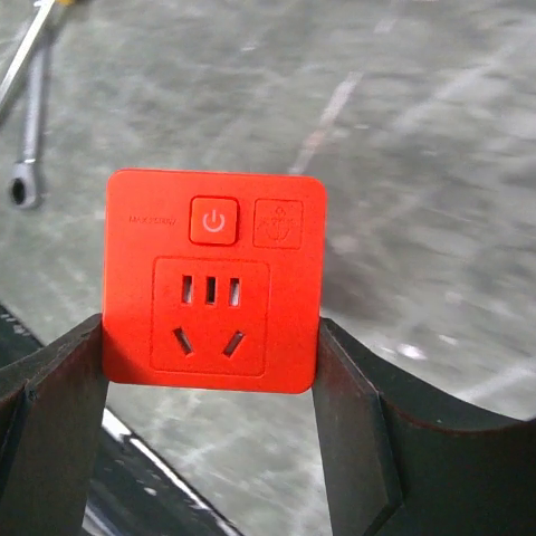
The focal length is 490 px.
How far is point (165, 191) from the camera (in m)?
0.129
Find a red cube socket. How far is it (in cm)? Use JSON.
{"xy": [212, 257], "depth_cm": 12.9}
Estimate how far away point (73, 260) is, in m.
0.279
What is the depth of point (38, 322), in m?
0.298
